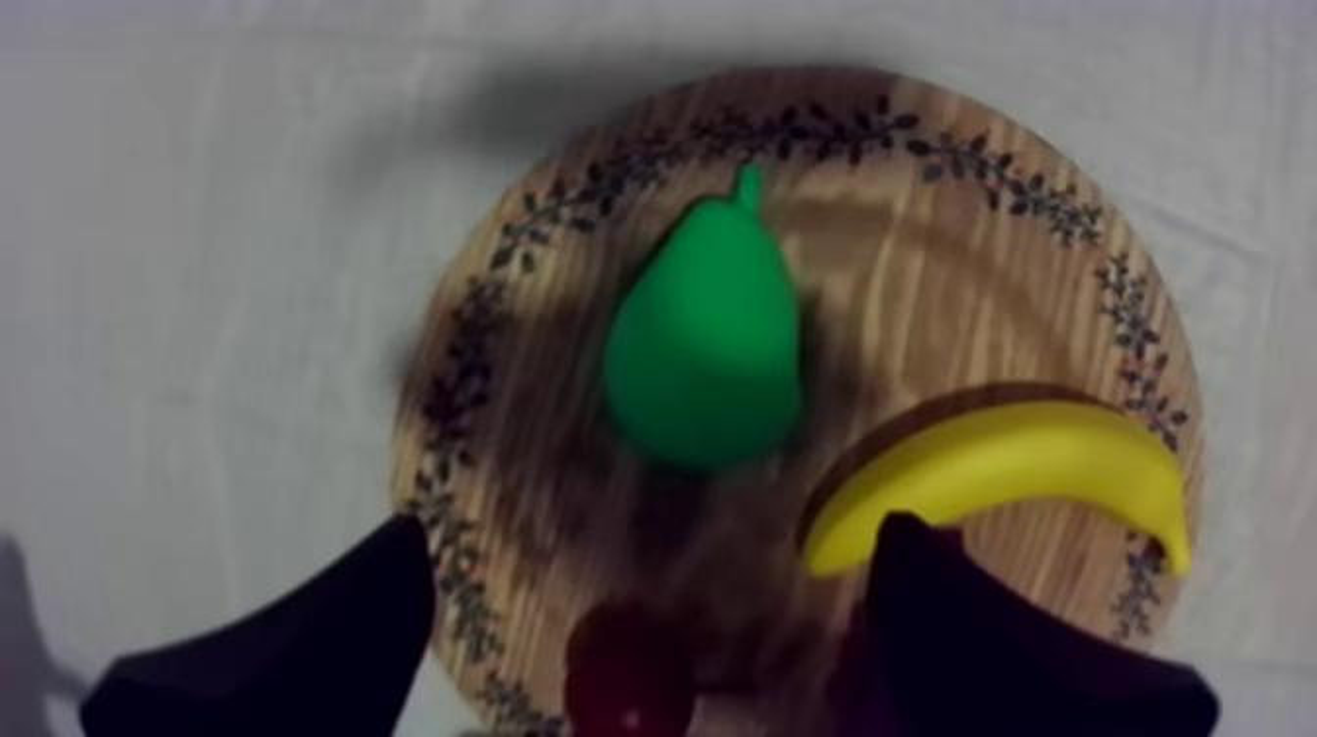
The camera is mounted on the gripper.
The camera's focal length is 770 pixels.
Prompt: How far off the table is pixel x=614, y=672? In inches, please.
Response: It's 1.5in up.

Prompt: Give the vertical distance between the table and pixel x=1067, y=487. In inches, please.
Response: Its height is 1.6in.

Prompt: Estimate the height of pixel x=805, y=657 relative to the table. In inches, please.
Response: It's 0.0in up.

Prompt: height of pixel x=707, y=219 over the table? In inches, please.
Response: It's 1.4in up.

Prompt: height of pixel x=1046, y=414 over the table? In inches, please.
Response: It's 1.4in up.

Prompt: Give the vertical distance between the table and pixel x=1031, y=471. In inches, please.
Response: It's 1.6in up.

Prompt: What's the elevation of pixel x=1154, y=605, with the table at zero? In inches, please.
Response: It's 0.6in up.

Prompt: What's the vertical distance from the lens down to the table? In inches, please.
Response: It's 10.5in up.

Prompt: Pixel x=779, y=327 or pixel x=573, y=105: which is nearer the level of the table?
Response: Pixel x=573, y=105 is lower.

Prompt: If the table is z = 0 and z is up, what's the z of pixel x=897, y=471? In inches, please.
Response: It's 1.3in up.

